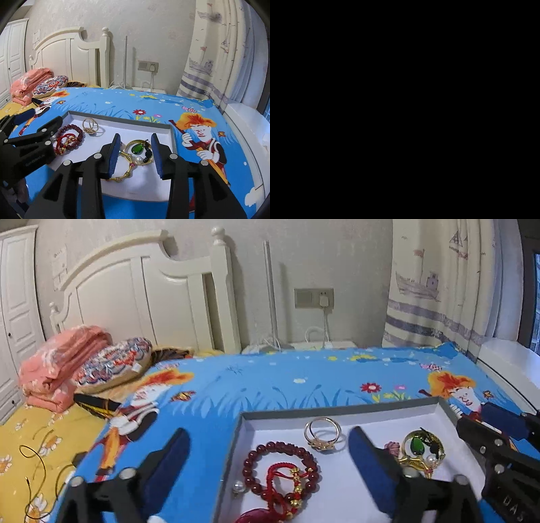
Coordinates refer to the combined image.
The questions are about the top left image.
Judging by eye, the surface at (195, 80) is fifty-three centimetres from the camera.
The depth of the shallow white tray at (128, 121) is twenty-five centimetres.
Looking at the surface at (56, 167) and the surface at (204, 66), the one further back is the surface at (204, 66).
Weighing the surface at (95, 50) against the green stone at (137, 149) for camera distance, the nearer is the green stone at (137, 149).
The depth of the surface at (153, 128) is twenty-five centimetres.
